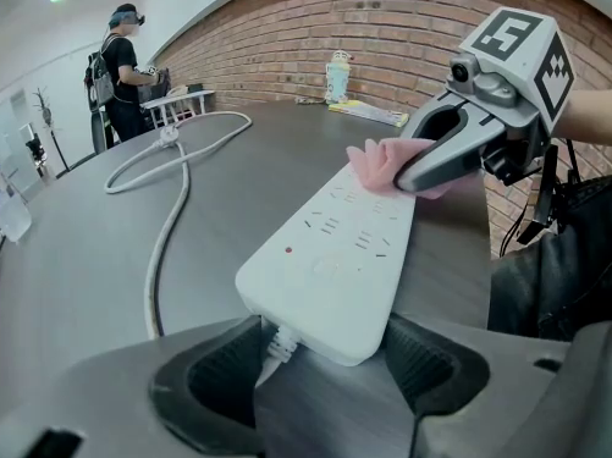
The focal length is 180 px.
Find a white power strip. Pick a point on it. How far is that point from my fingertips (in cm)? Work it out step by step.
Where the fingertips would meet: at (337, 312), depth ≈ 11.0 cm
White power strip: at (336, 247), depth ≈ 11.6 cm
Ahead = object depth - fingertip depth = 11.6 - 11.0 = 0.6 cm
Right of the fingertips ≈ 0.0 cm
Down from the fingertips ≈ -4.1 cm
Total distance = sqrt(ahead^2 + right^2 + down^2) = sqrt(0.6^2 + 0.0^2 + (-4.1)^2) = 4.1 cm
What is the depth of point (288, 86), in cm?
90.8
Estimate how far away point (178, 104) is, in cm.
127.7
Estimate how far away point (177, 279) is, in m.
0.116
